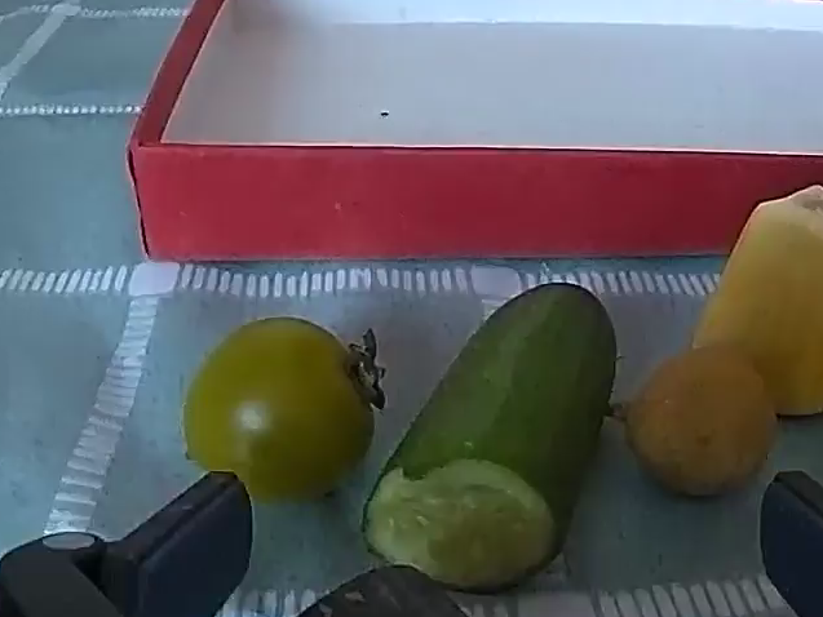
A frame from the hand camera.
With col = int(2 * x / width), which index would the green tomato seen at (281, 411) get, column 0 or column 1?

column 0

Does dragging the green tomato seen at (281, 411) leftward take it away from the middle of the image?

yes

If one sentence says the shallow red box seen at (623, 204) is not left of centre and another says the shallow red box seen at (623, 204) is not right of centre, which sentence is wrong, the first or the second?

the second

